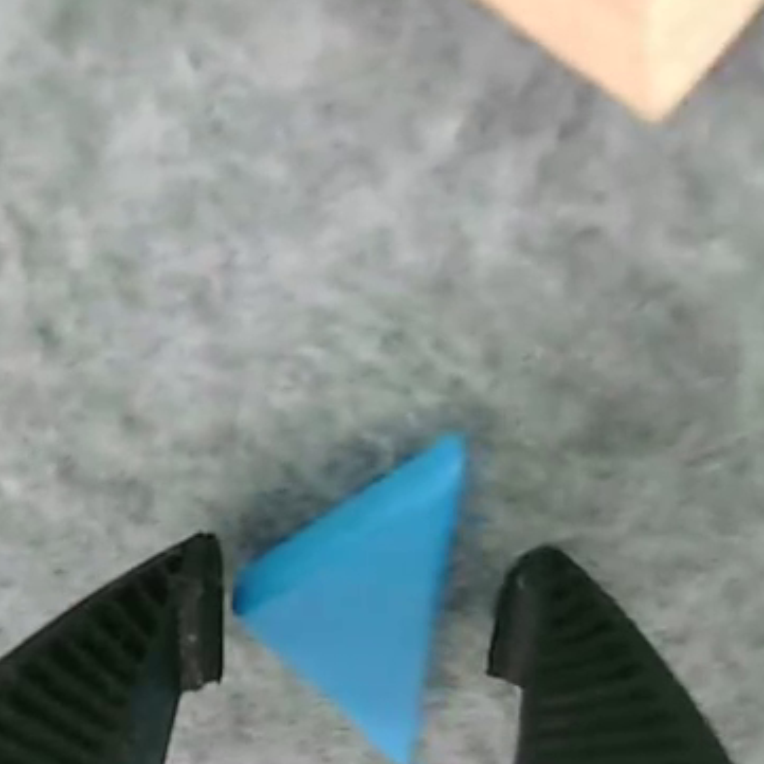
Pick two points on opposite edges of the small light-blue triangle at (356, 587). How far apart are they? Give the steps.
True size ≈ 2.5 cm
Opposite edges: (244, 567), (440, 603)
Size in the image = √((440 - 244)² + (603 - 567)²) = 199 px
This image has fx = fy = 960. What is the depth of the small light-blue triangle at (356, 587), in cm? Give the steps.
Distance from the camera = focal length × true size / size in the image = 960 × 2.5 / 199 = 12.1 cm
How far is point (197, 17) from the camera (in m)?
0.095
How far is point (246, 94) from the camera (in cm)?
9.8
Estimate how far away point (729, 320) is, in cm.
10.6
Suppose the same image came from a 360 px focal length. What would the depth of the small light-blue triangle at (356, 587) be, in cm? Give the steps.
Distance from the camera = focal length × true size / size in the image = 360 × 2.5 / 199 = 4.5 cm
